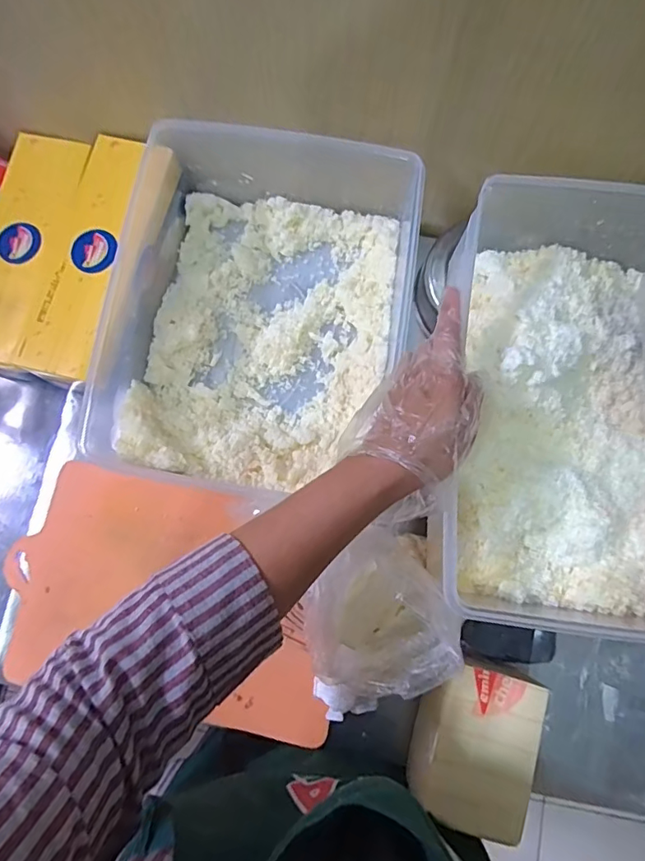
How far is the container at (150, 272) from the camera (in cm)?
53.5
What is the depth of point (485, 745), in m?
0.445
